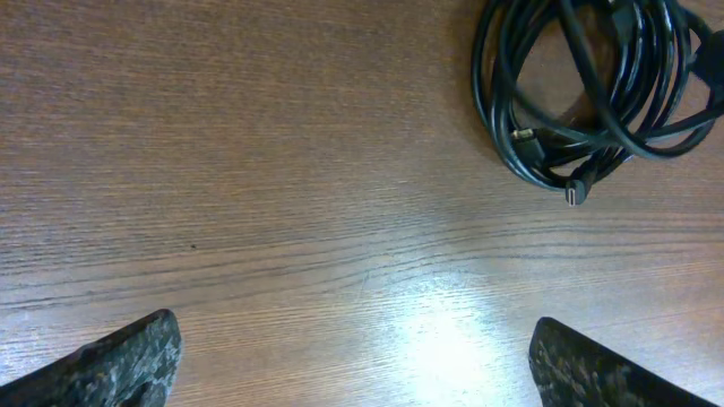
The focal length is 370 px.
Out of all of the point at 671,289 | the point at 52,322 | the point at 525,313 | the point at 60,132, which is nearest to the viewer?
the point at 60,132

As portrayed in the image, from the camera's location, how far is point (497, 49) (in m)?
0.200

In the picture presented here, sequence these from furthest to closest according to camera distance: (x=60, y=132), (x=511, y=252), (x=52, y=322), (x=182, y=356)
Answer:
(x=511, y=252), (x=182, y=356), (x=52, y=322), (x=60, y=132)

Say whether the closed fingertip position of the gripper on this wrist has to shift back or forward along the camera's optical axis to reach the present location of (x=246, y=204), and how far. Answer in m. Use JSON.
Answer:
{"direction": "forward", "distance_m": 0.094}

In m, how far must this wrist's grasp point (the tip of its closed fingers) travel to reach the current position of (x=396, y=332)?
0.162

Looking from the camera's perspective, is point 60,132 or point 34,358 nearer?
point 60,132

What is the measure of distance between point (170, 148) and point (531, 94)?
0.668 feet

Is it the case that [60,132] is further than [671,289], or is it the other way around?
[671,289]

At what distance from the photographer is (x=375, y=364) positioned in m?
0.249

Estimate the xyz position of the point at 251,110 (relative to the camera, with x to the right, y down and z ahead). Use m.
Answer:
(-0.054, -0.045, 0.177)

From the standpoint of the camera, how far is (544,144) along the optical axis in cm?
22.4

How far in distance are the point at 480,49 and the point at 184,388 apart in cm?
25.4

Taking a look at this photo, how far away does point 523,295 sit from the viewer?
0.900ft

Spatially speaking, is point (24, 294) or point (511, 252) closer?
point (24, 294)

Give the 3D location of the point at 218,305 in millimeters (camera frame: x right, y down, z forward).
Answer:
(-79, 56, 201)

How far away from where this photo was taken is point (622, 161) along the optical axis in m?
0.237

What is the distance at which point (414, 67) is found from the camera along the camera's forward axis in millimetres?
195

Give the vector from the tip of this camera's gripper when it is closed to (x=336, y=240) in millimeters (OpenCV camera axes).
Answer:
(-14, -13, 116)

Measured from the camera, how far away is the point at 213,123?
0.173 meters

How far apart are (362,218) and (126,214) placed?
4.68 inches

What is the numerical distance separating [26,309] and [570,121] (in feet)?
1.045

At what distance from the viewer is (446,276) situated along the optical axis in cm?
24.5

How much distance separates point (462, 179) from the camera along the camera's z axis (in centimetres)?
22.6

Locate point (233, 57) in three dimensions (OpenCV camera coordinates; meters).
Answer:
(-0.059, -0.067, 0.167)

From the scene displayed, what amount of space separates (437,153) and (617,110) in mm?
123

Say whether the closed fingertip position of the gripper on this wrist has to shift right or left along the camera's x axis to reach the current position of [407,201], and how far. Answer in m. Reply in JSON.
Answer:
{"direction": "right", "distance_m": 0.027}

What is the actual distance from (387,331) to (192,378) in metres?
0.120
